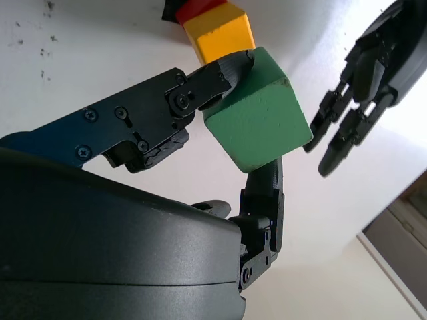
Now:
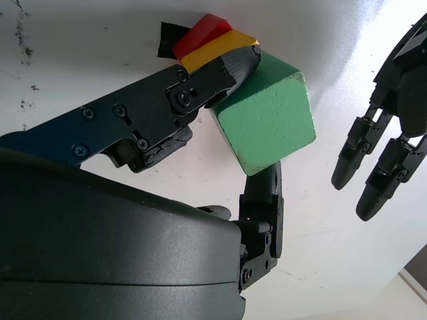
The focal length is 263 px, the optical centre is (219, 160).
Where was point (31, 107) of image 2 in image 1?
[49, 56]
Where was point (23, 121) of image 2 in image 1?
[41, 68]
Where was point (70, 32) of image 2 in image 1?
out of view
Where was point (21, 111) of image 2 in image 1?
[40, 59]
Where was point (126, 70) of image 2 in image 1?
[133, 29]
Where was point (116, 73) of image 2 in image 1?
[125, 31]
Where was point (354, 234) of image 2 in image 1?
[320, 194]
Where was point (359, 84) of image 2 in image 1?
[332, 59]
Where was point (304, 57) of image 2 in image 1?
[286, 31]
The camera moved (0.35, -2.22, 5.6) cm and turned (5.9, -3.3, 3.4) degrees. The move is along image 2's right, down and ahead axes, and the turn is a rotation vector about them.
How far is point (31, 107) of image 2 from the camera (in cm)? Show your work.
Match in image 1: (49, 56)
Lens distortion: small
Corrected for the turn = (49, 56) rotated by (-5.9, 3.3, -3.4) degrees = (70, 98)
Disparity in x = 70 - 31 = 39 px
Pixels from centre = 70 - 219 = -149 px
Depth = (focal length × move right - pixels from centre × move ahead) / disparity = (263 × 0.35 - (-149) × 5.6) / 39 = (92.05 - (-834.4)) / 39 = 926.45 / 39 = 23.8 cm
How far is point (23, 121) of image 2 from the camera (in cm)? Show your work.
Match in image 1: (41, 68)
Lens distortion: small
Corrected for the turn = (41, 68) rotated by (-5.9, 3.3, -3.4) degrees = (63, 110)
Disparity in x = 63 - 23 = 40 px
Pixels from centre = 63 - 219 = -156 px
Depth = (focal length × move right - pixels from centre × move ahead) / disparity = (263 × 0.35 - (-156) × 5.6) / 40 = (92.05 - (-873.6)) / 40 = 965.65 / 40 = 24.1 cm
